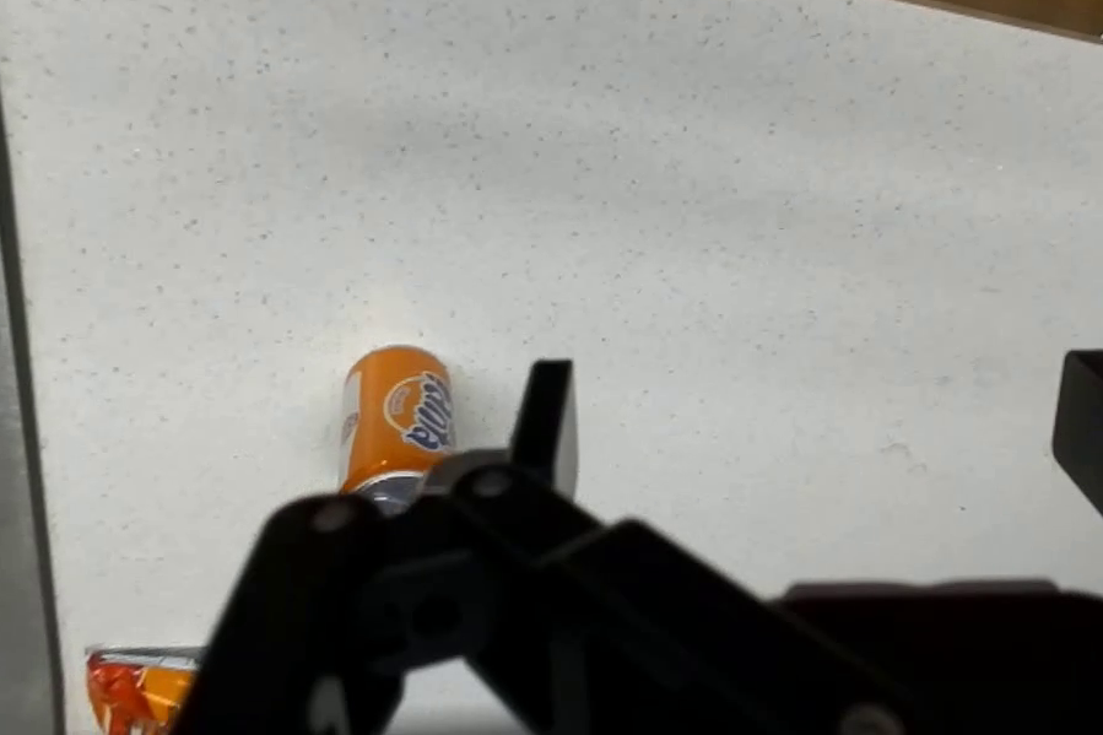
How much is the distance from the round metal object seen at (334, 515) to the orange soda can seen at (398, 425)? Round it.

34 centimetres

